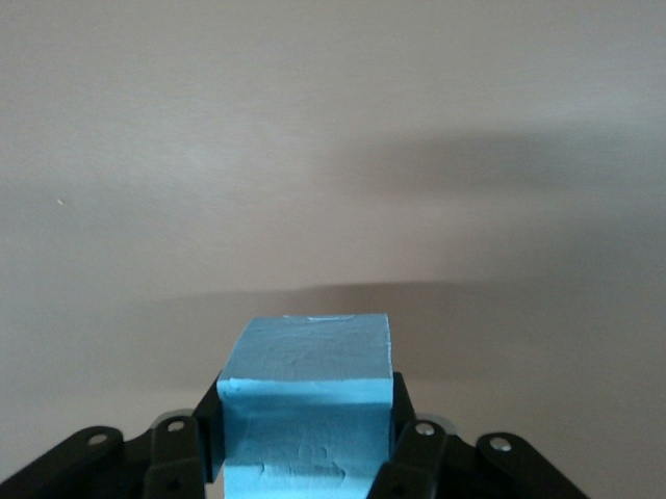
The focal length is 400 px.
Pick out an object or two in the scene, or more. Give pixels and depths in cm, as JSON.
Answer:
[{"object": "blue block", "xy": [306, 415], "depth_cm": 13.1}]

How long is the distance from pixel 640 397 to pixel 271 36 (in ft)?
0.935

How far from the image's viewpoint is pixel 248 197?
0.222 metres

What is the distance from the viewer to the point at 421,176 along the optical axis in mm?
213

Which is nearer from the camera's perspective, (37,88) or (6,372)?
(37,88)

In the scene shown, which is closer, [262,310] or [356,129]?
[356,129]

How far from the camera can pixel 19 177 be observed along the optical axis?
230 mm

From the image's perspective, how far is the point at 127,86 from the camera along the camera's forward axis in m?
0.214

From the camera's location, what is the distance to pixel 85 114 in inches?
8.63

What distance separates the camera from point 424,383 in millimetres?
238

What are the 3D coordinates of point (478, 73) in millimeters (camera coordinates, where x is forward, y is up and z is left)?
(200, 90, -71)

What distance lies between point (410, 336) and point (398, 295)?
0.084 feet

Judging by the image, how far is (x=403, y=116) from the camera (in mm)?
207

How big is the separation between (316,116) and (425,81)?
2.27 inches

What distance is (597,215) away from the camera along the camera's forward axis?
210 millimetres

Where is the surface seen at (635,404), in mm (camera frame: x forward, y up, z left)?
(231, -87, -173)

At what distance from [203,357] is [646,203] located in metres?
0.261

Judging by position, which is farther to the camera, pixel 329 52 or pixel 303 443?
pixel 329 52
